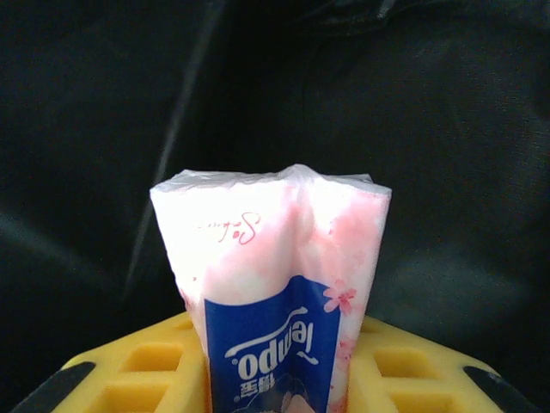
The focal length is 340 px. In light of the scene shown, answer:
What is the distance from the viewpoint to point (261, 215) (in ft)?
0.216

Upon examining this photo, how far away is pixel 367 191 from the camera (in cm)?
6.5

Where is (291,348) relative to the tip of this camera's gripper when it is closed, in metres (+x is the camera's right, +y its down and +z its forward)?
(0.003, 0.000, -0.013)

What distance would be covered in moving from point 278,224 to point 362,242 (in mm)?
17

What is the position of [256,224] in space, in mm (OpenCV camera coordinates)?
(-3, 4, 66)

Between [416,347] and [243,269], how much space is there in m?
0.041

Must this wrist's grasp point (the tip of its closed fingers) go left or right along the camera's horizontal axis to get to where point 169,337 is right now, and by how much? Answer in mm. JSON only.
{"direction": "left", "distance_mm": 24}

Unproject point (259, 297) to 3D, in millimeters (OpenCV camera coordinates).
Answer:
(-2, 19, 68)

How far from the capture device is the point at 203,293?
68 mm

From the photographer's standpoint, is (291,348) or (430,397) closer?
(430,397)

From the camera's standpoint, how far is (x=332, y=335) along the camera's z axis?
7.1 centimetres

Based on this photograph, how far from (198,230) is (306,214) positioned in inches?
0.87

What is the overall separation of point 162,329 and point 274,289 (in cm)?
3.0

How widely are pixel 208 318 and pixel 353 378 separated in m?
0.031

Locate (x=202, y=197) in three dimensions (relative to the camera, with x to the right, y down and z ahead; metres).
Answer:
(-0.013, -0.001, 0.065)

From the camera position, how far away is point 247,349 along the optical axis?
6.9 centimetres

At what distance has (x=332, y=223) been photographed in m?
0.068

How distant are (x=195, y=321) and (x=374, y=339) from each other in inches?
1.53

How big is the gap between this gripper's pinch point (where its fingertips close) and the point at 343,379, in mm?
26

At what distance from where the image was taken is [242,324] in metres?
0.068

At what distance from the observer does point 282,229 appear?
68mm

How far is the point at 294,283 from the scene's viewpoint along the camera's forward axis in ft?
0.246
